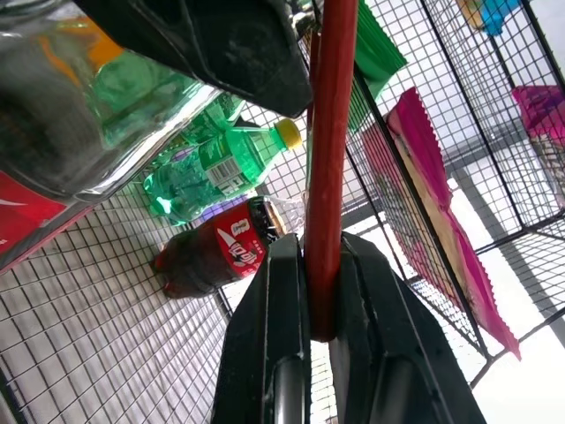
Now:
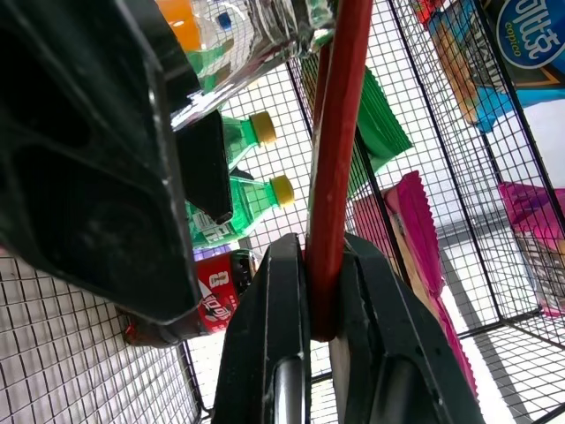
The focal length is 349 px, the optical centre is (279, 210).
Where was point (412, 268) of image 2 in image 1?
[423, 187]
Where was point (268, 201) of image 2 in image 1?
[277, 147]
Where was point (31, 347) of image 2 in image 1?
[85, 308]
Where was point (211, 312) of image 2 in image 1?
[238, 258]
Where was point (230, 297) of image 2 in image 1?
[254, 242]
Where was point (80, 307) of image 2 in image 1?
[120, 271]
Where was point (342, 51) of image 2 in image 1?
moved
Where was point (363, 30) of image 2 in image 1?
moved
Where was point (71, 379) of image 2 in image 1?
[125, 331]
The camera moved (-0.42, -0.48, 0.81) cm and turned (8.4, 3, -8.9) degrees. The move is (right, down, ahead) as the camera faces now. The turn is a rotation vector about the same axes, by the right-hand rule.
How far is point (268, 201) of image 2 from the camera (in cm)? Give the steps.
In image 1: (277, 147)
Lens distortion: small
Corrected for the turn = (277, 147) rotated by (-8.4, -3, 8.9) degrees = (265, 198)
Disparity in x = 265 - 268 = -3 px, too small to triangulate
Estimated depth ≈ 32.8 cm
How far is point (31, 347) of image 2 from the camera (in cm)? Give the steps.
In image 1: (85, 308)
Lens distortion: too large to triangulate
Estimated depth ≈ 17.9 cm
